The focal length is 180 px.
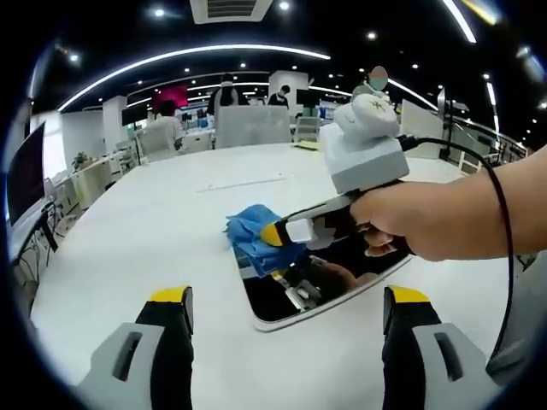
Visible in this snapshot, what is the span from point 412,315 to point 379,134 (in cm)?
12.1

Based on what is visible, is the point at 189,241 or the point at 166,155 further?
the point at 166,155

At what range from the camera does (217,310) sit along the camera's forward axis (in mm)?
156

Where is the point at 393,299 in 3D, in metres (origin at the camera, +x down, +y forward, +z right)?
(0.052, 0.081, 0.063)

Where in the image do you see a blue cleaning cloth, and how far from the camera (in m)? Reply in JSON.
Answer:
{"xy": [249, 232], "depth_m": 0.230}

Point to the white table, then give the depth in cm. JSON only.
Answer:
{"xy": [153, 223], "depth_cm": 29.0}

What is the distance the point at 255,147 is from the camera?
91.5cm

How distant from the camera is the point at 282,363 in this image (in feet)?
0.363

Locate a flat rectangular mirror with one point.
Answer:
(343, 273)

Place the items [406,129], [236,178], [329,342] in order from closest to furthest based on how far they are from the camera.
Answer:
[329,342], [236,178], [406,129]

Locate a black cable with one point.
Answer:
[500, 196]

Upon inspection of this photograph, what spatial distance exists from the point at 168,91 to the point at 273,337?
307.4cm

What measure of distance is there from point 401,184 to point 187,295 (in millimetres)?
167

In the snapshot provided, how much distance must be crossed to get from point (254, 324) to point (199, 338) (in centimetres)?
5.7

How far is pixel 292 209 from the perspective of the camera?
1.104ft

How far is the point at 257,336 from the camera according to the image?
134 mm

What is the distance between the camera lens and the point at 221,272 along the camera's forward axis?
20.4 centimetres

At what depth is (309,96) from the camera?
349.7 centimetres

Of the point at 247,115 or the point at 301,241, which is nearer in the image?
the point at 301,241

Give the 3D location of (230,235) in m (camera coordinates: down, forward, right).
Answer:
(0.036, 0.233, -0.072)

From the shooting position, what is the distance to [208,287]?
18.1cm
